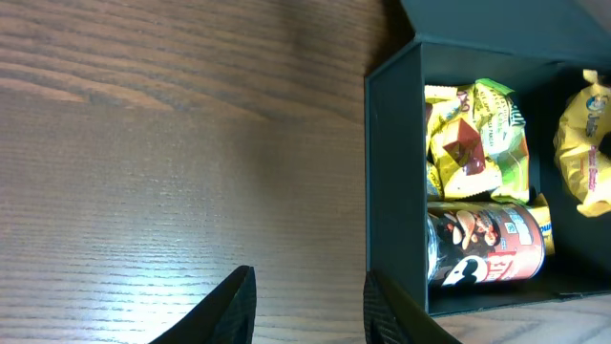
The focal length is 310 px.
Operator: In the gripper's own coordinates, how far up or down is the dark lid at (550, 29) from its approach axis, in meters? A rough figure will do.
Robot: up by 0.07m
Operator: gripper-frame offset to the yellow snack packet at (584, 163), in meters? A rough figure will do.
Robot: right by 0.21m, down by 0.02m, forward by 0.14m
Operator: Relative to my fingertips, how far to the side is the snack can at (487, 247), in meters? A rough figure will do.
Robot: right by 0.13m
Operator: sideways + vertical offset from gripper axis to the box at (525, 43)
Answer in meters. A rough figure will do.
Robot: right by 0.16m, up by 0.06m
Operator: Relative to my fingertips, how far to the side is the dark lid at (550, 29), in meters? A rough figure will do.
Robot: right by 0.20m
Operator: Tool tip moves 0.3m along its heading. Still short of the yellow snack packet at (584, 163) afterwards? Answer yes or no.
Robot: no
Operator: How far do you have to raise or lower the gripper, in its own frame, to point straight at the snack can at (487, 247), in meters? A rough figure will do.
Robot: down by 0.07m
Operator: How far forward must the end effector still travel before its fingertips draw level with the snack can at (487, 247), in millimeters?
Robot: 102mm
